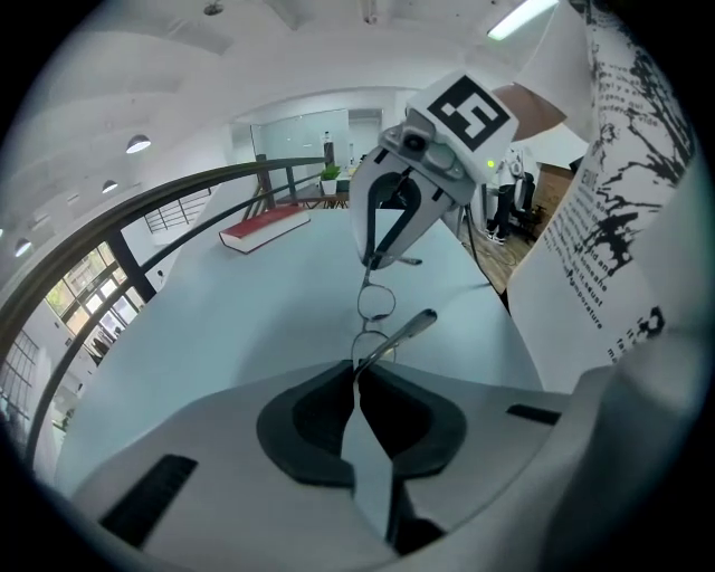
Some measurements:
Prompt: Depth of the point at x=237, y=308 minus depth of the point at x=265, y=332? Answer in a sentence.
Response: The distance from the camera to the point at x=237, y=308 exceeds that to the point at x=265, y=332 by 1.5 inches.

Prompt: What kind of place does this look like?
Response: It looks like a bright indoor room with white walls, a railing and large windows.

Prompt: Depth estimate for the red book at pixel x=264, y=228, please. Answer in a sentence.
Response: The camera is separated from the red book at pixel x=264, y=228 by 18.2 inches.

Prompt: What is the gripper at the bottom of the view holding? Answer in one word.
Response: Glasses

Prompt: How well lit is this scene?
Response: Brightly and evenly lit

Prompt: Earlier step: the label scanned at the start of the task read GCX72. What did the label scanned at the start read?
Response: The label read GCX72.

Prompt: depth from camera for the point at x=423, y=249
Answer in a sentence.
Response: The point at x=423, y=249 lies at roughly 16.5 inches from the camera.

